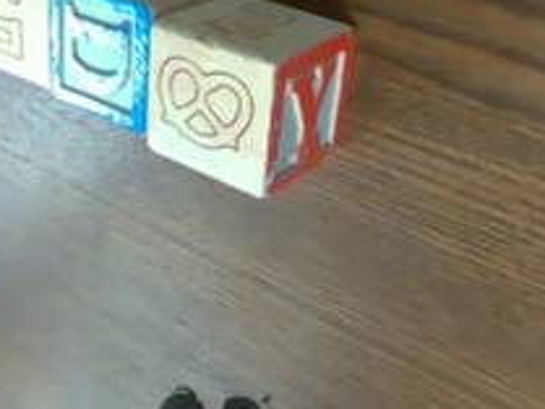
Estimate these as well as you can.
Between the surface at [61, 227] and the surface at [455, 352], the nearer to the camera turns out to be the surface at [455, 352].
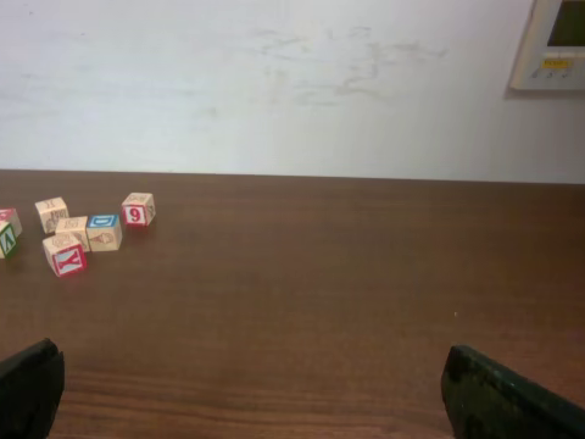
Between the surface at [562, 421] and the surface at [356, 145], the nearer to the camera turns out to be the surface at [562, 421].
